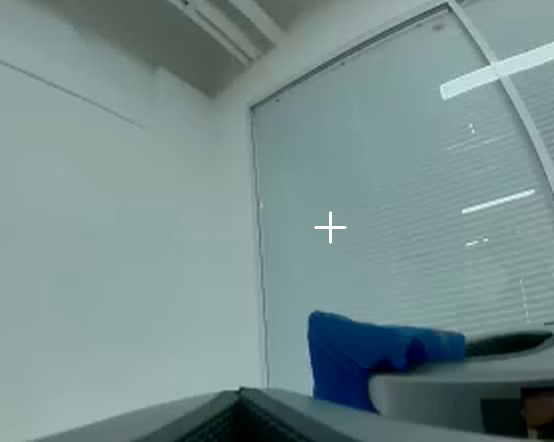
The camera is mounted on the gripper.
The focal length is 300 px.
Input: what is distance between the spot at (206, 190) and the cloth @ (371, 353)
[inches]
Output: The distance is about 58.9 inches.
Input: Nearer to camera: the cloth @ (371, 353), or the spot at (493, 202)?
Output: Should be the cloth @ (371, 353).
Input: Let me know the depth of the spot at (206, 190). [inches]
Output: About 60.9 inches.
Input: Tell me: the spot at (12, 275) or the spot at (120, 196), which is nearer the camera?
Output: The spot at (12, 275) is nearer the lens.
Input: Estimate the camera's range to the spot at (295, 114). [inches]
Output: I'd estimate 55.5 inches.
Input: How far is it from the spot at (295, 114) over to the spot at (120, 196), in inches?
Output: About 34.5 inches apart.
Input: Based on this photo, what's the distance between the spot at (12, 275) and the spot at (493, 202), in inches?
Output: 59.3 inches
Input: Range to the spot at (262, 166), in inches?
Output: Somewhere near 56.9 inches.
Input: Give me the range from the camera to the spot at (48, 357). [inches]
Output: Close to 28.2 inches.
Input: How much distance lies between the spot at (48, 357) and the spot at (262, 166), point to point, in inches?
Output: I'd say 46.4 inches.
